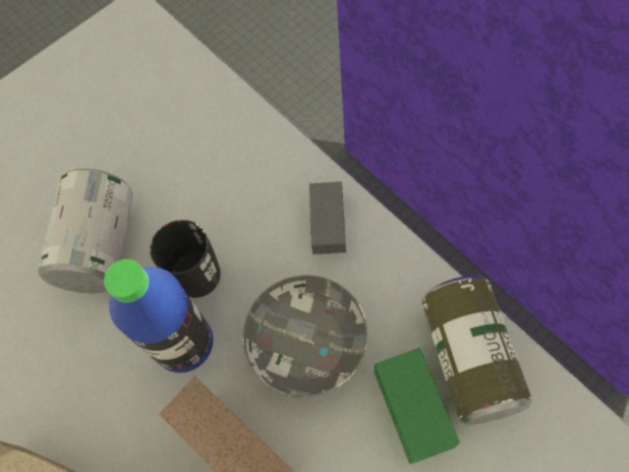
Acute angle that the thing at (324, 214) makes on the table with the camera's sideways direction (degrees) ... 88
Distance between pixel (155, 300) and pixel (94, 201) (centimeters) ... 18.3
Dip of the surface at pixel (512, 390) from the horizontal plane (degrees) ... 22
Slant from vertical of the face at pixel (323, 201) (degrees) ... 90
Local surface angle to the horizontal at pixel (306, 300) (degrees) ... 36
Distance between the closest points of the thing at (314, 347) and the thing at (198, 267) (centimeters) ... 5.3
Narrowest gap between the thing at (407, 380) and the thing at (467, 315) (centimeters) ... 0.8
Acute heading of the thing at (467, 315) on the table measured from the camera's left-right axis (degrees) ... 77
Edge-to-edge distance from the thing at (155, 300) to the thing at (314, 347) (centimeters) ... 3.6
